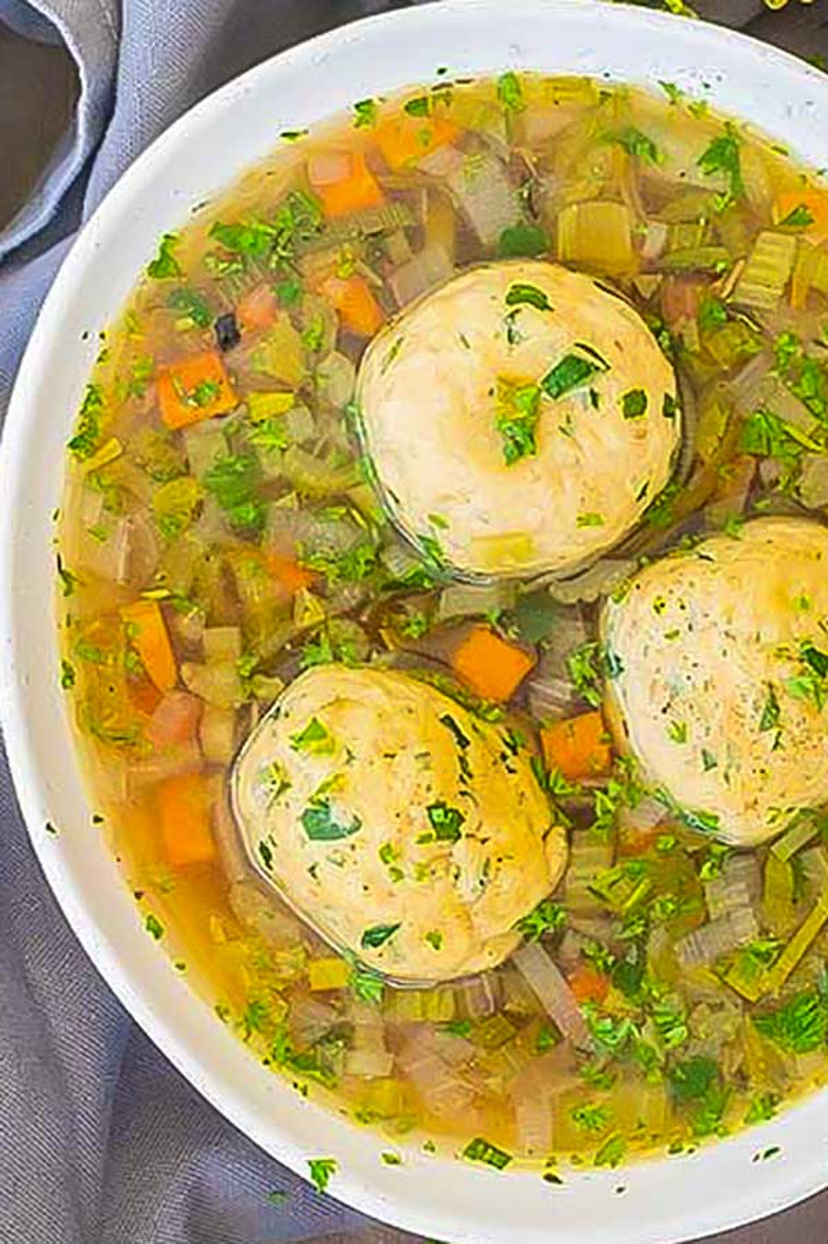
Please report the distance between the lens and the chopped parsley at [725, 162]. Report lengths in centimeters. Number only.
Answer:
51.1
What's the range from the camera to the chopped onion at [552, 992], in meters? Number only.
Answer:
0.510
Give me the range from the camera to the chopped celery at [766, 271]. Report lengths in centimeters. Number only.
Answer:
50.7
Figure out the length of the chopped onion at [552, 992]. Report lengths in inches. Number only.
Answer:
0.7
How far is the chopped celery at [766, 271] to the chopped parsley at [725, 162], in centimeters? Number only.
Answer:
1.8
